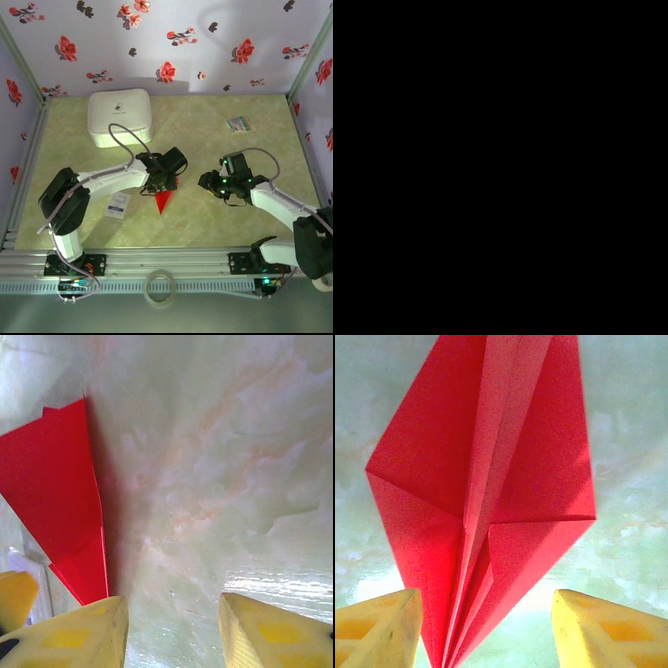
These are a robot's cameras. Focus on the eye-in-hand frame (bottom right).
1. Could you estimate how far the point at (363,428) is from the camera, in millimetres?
133 millimetres.
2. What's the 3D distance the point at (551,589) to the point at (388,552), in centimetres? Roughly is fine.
10 centimetres.
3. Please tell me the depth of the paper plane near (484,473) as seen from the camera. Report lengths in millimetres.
118 millimetres.
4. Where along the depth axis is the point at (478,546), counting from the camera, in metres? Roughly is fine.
0.13 metres.
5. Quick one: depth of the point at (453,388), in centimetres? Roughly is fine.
12 centimetres.
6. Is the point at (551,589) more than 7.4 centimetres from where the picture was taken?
Yes.
